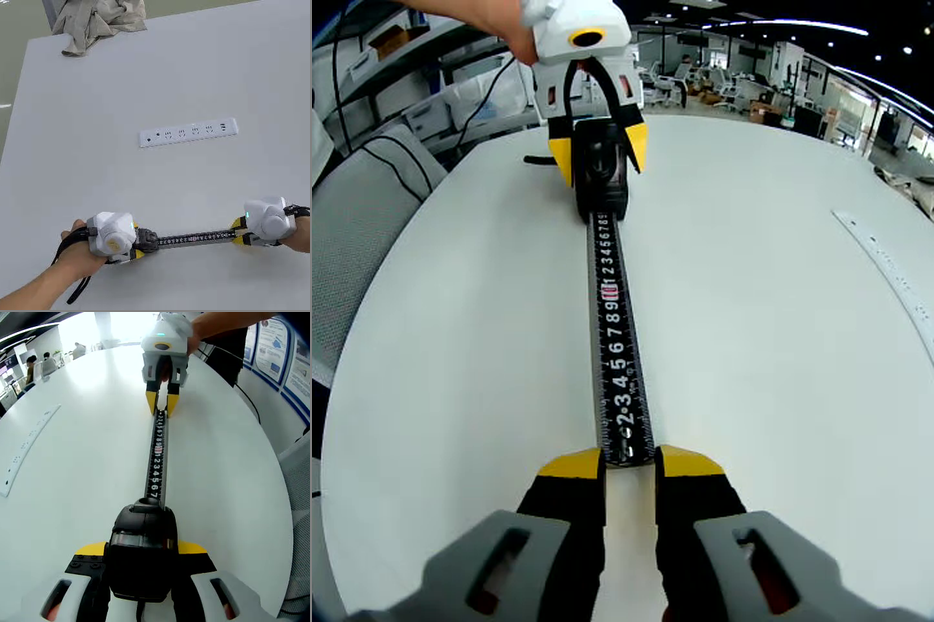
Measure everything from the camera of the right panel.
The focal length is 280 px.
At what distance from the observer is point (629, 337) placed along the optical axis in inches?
5.75

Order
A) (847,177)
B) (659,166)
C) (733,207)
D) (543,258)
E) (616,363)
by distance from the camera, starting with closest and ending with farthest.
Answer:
1. (616,363)
2. (543,258)
3. (733,207)
4. (659,166)
5. (847,177)

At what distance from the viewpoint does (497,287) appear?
20.0cm

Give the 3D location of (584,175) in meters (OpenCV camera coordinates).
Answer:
(-0.032, -0.112, 0.205)

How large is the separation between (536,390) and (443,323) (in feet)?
0.336

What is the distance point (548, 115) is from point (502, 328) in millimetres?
190

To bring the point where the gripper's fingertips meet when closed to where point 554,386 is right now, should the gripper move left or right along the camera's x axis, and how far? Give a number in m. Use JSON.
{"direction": "left", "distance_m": 0.048}

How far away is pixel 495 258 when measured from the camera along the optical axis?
8.71 inches

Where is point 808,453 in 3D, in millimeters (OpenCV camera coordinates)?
(106, 81, 115)

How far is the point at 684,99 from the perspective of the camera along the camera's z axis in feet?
11.308

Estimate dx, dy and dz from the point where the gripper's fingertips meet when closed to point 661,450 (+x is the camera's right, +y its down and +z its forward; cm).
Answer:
(0.7, -0.9, -2.1)

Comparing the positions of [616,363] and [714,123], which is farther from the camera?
[714,123]

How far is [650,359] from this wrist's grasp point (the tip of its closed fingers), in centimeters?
5.2

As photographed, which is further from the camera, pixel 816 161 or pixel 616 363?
pixel 816 161

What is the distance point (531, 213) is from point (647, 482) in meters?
0.260

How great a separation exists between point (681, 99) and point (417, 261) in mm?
4892

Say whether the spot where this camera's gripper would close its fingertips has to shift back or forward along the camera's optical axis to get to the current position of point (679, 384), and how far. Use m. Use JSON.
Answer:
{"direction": "forward", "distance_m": 0.025}

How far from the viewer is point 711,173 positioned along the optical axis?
0.307 m

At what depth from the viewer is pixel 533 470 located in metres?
0.121

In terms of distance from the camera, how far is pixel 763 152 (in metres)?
0.386

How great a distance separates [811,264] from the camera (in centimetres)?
20.5

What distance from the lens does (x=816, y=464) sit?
110 millimetres

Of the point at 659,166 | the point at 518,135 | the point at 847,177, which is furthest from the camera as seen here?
the point at 518,135

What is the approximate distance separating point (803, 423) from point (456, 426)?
20.9cm

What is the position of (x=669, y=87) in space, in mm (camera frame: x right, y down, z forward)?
(712, -3725, 3387)

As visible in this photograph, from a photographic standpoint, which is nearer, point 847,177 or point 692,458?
point 692,458
